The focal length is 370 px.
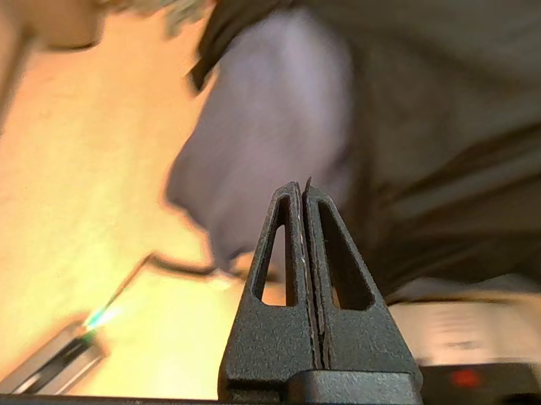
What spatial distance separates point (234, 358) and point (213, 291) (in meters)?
0.89

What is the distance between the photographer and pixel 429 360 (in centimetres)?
57.5

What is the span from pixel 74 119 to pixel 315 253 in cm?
123.9

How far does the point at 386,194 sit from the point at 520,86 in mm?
164

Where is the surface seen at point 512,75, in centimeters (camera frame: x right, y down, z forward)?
(22.4, -11.8, 33.7)

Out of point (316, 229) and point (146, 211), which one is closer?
point (316, 229)

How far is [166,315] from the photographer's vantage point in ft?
2.96

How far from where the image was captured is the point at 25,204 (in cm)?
103.6

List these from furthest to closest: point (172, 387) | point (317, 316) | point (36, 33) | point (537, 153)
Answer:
point (36, 33) → point (172, 387) → point (537, 153) → point (317, 316)

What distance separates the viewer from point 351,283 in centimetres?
9.6

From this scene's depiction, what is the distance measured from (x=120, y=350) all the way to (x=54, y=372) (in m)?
0.14

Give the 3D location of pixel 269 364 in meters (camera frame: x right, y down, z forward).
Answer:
(0.000, 0.032, 0.071)

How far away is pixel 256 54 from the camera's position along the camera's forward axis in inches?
15.38

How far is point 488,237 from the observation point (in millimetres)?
330

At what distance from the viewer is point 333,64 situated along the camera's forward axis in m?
0.36

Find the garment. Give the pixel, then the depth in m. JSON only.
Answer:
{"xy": [471, 140], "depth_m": 0.313}

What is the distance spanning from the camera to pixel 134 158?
1067 mm

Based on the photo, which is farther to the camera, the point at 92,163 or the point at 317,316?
the point at 92,163
